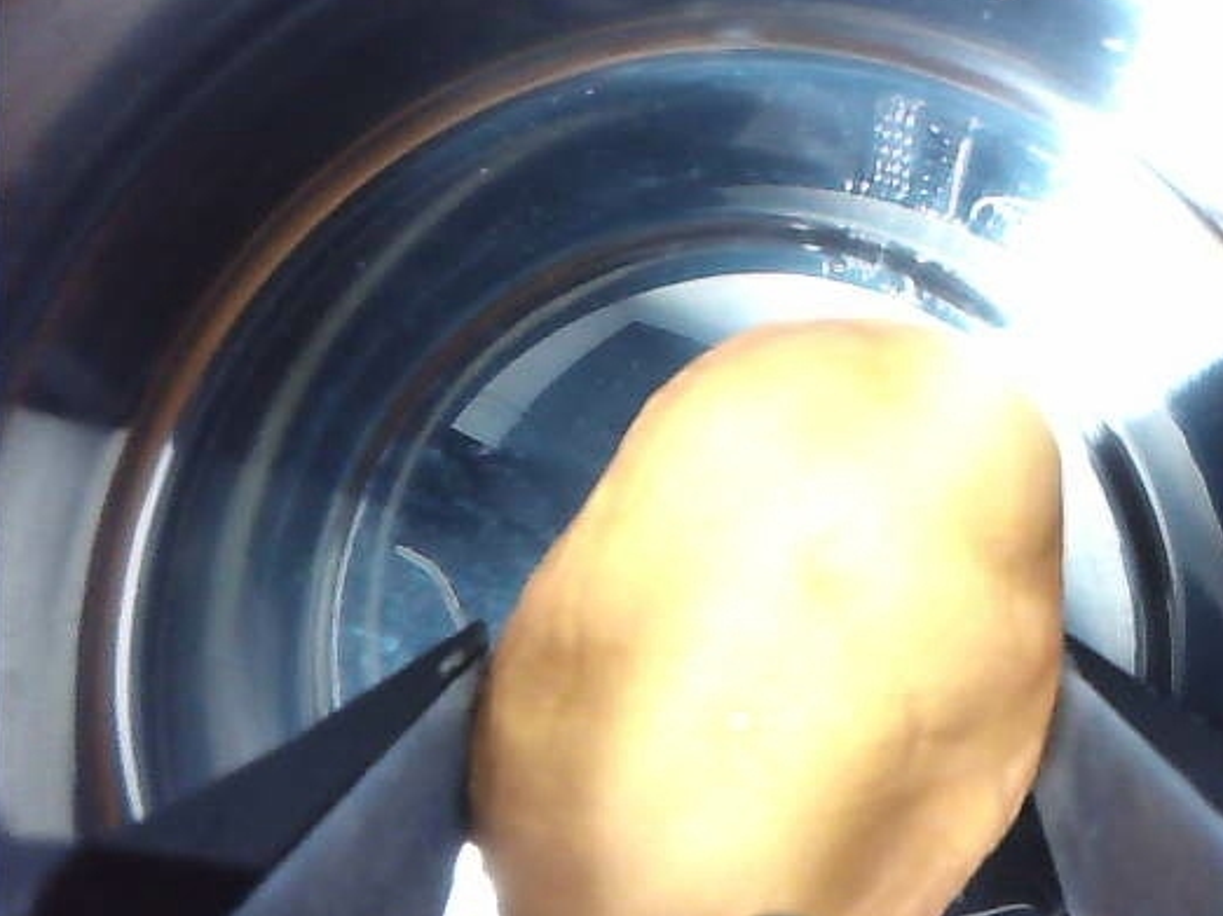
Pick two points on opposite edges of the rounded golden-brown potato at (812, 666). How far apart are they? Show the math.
Real size ≈ 5.9 cm
Endpoints: (490, 666), (1060, 666)
Apparent size = 1060 - 490 = 570 px
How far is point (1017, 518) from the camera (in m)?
0.104
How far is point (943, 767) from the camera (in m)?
0.097
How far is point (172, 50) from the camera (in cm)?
11.4
